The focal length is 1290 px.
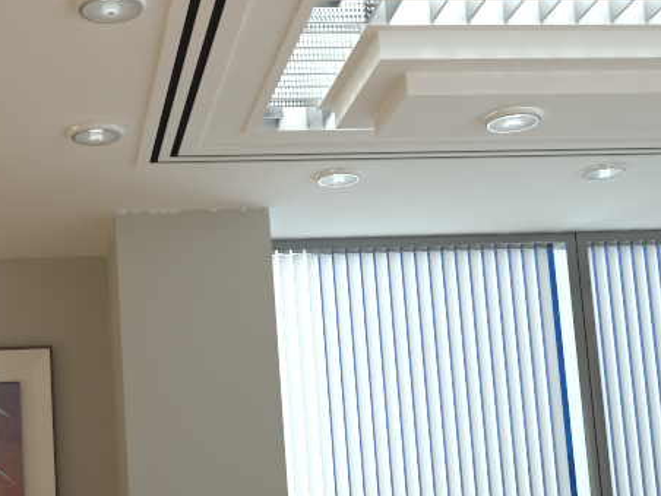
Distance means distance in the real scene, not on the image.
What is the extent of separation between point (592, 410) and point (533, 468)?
0.48 meters

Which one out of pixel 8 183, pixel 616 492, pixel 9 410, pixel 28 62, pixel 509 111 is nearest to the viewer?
pixel 28 62

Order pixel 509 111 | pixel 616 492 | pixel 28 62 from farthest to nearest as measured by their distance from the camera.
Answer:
pixel 616 492, pixel 509 111, pixel 28 62

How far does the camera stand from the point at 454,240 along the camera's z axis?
7.58 metres

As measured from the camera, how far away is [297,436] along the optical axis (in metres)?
7.21

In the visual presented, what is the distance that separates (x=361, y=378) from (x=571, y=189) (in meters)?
1.57

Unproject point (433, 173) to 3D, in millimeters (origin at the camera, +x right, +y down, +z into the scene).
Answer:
(490, -352, 6350)

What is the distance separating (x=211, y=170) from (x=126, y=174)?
0.39 m

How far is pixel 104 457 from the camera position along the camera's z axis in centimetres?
711

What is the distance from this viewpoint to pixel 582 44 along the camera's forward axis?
477cm

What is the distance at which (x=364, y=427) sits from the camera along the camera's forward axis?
730cm

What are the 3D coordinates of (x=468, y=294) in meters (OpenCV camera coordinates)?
(0.80, 0.28, 7.64)

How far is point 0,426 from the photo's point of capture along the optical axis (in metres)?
6.99

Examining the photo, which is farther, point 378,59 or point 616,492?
point 616,492

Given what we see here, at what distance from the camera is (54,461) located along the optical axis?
7.00 meters

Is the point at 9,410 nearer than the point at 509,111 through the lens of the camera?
No

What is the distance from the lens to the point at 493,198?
6.89 metres

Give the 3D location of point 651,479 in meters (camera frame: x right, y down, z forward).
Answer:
(1.86, 1.35, 7.60)

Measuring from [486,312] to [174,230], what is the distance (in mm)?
2089

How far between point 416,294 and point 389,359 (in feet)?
1.38

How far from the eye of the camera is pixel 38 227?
22.0 ft

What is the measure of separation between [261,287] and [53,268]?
1434 mm

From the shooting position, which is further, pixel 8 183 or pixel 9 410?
pixel 9 410
